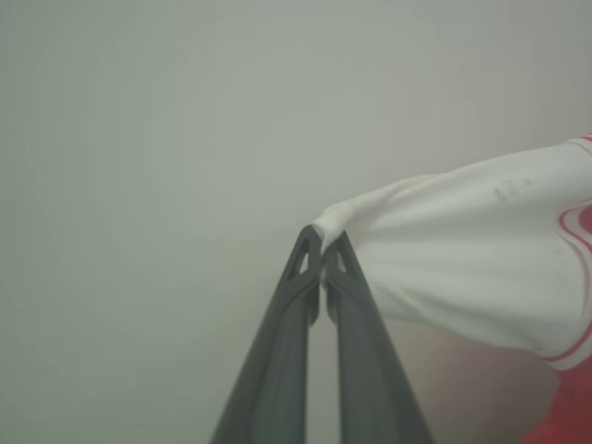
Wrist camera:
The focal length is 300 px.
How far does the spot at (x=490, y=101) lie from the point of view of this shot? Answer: 245 mm.
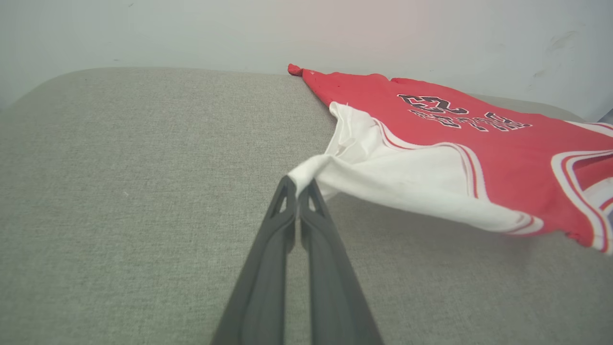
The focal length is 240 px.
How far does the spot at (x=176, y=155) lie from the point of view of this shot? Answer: 221 mm.
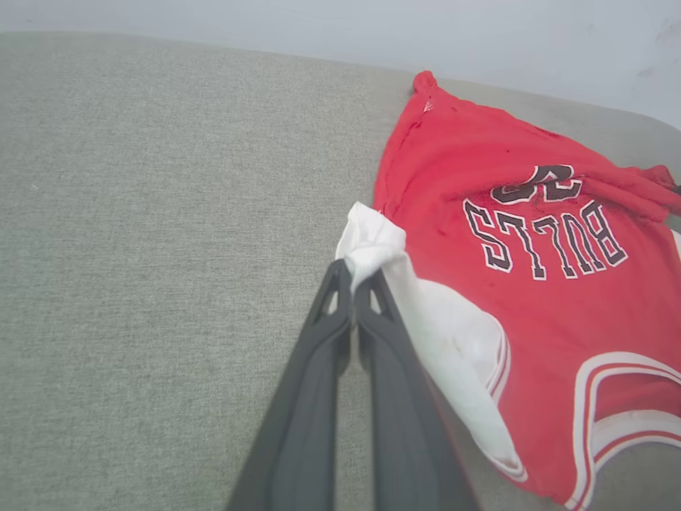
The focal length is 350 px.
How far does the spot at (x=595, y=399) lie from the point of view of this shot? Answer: 208 mm.
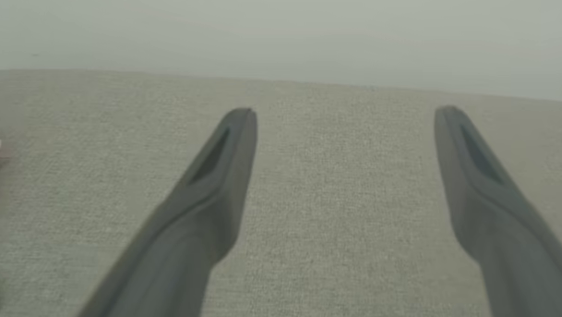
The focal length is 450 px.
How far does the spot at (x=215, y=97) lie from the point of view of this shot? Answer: 454 mm.
